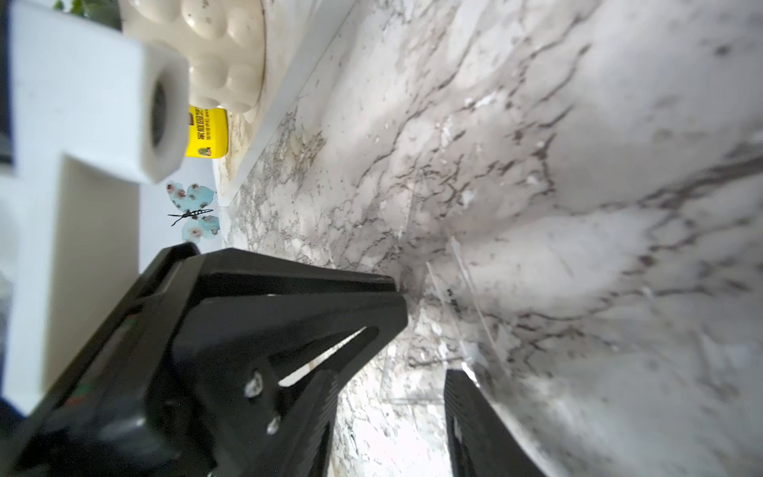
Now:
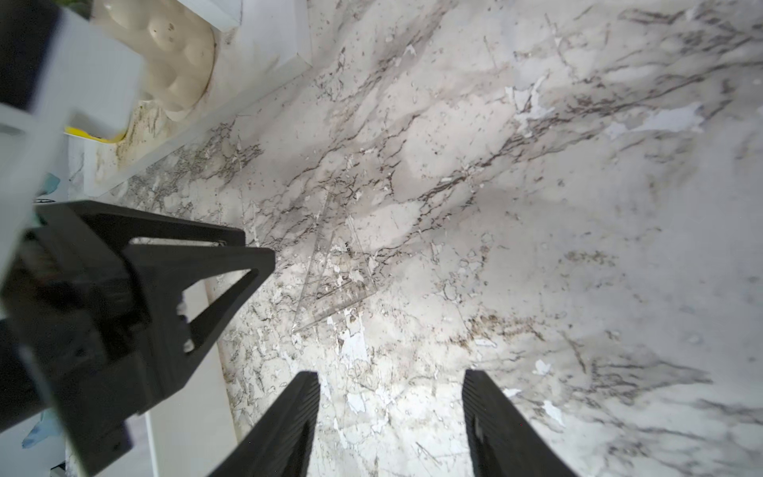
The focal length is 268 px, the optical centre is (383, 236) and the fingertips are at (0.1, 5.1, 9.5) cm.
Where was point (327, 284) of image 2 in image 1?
[423, 349]
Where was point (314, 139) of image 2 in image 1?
[383, 105]
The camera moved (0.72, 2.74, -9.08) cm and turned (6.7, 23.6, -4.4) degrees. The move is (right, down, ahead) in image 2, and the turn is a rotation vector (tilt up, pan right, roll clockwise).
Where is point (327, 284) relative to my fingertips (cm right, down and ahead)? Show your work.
Match in image 1: (423, 349)
Lens distortion: small
Corrected for the turn = (423, 349) rotated by (-6.7, -23.6, 4.4) degrees = (298, 391)
Parallax in y = 391 - 284 = 107 px
Pixels from centre = 391 - 236 = 155 px
Depth = (focal length · move down - pixels from centre · move ahead) / parallax = (268 · 2.74 - 155 · (-9.08)) / 107 = (734.32 - (-1407.4)) / 107 = 2141.72 / 107 = 20.0 cm
Right of the camera ≈ -4.2 cm
Down from the camera ≈ 3.3 cm
Offset = (right, down, depth) - fingertips = (-4.2, 3.3, 20.0) - (0.1, 5.1, 9.5) = (-4.3, -1.8, 10.5) cm
Would the fingertips close on that exact spot? no
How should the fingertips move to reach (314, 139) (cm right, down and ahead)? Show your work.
Match in image 1: (383, 105)
Lens distortion: small
Corrected for the turn = (383, 105) rotated by (-6.7, -23.6, 4.4) degrees = (279, 130)
Parallax in x = 279 - 314 = -35 px
Pixels from centre = 279 - 383 = -104 px
Depth = (focal length · move right - pixels from centre · move ahead) / parallax = (268 · 0.72 - (-104) · (-9.08)) / (-35) = (192.96 - 944.32) / (-35) = -751.36 / (-35) = 21.5 cm
Right of the camera ≈ -5.6 cm
Down from the camera ≈ -7.3 cm
Offset = (right, down, depth) - fingertips = (-5.6, -7.3, 21.5) - (0.1, 5.1, 9.5) = (-5.7, -12.4, 12.0) cm
Would the fingertips close on that exact spot? no
